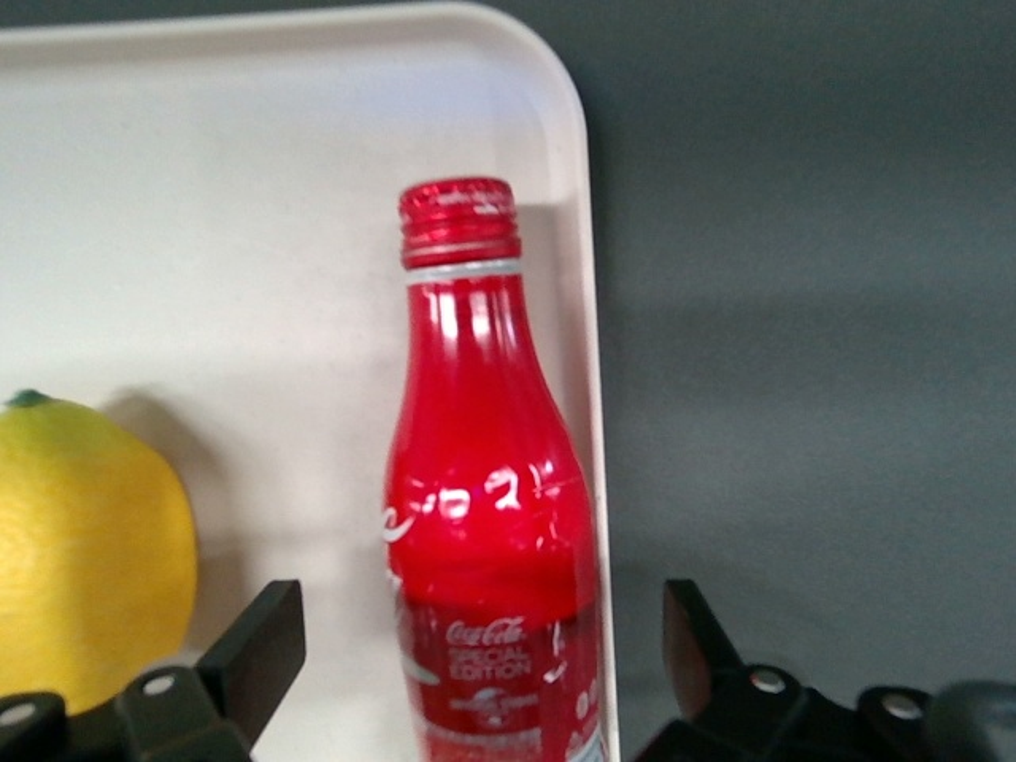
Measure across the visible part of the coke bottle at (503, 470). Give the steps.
Physical size ~ 4.6 cm
Edge pixels: (387, 474), (579, 468)
Size in pixels = sqrt((579 - 387)**2 + (474 - 468)**2) = 192 px
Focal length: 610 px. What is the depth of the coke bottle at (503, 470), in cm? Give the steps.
Distance from the camera = focal length * physical size / size in pixels = 610 * 4.6 / 192 = 14.6 cm
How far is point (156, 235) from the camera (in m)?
0.169
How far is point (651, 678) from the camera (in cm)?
19.3
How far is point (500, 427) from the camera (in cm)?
13.6
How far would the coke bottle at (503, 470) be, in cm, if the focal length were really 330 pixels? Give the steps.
Distance from the camera = focal length * physical size / size in pixels = 330 * 4.6 / 192 = 7.9 cm
